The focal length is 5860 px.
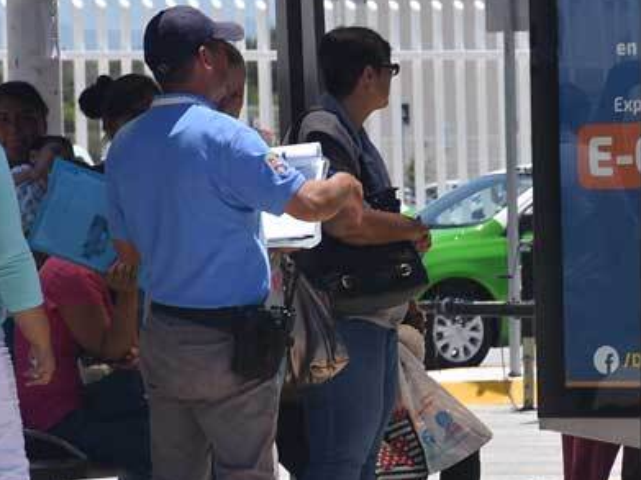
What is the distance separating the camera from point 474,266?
164 feet

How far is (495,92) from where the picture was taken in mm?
54107

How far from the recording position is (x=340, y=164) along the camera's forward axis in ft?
59.6

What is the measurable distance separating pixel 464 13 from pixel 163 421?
38.1 meters

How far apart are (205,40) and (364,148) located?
7.89 ft

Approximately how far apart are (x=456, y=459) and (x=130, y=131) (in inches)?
158

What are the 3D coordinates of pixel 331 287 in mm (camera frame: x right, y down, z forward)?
(35, 145, 17936)

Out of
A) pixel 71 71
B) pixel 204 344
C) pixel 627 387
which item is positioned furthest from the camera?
pixel 71 71

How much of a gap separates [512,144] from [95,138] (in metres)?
11.4

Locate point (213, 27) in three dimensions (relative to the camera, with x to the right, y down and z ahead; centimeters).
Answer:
(-30, -59, 1634)

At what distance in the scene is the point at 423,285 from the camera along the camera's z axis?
723 inches

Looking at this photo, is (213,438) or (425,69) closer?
(213,438)

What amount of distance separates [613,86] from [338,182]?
6.99 meters

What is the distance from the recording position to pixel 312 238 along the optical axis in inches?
673

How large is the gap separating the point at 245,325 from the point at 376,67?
294 centimetres

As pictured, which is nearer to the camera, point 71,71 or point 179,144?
point 179,144

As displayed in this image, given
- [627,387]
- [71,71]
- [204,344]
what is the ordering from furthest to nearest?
[71,71] > [627,387] > [204,344]

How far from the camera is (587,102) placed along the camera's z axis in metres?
22.9

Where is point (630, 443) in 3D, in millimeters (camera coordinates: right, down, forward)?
(1224, 804, 23134)

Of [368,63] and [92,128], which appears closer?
[368,63]

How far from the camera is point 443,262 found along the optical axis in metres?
49.8

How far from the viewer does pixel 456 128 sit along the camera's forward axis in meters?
53.9

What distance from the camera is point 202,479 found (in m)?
16.4
